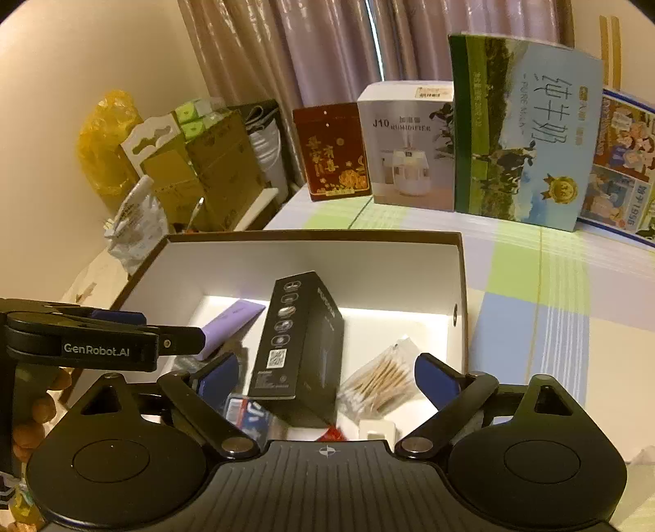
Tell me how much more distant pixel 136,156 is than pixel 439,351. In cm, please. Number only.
72.6

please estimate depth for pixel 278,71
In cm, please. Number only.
116.7

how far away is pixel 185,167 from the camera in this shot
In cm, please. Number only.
90.2

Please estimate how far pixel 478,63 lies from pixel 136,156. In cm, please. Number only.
126.2

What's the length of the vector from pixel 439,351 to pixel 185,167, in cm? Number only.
96.4

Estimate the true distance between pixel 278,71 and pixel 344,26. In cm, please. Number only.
38.0

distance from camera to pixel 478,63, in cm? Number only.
25.2

